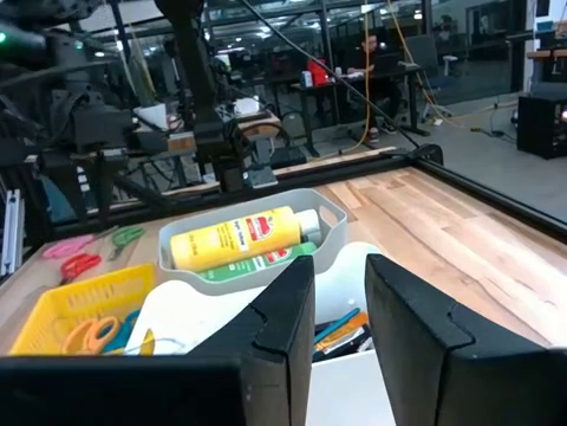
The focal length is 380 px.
How far from the camera would you say the spot at (499, 162) is?
a: 3.10 meters
b: 4.42 meters

a

how far apart the spot at (399, 208) and the spot at (552, 88)
a: 5.99 meters
b: 3.29 meters

b

ok so the spot at (349, 62) and the spot at (553, 47), which one is further away from the camera in this shot
a: the spot at (553, 47)
b: the spot at (349, 62)

b

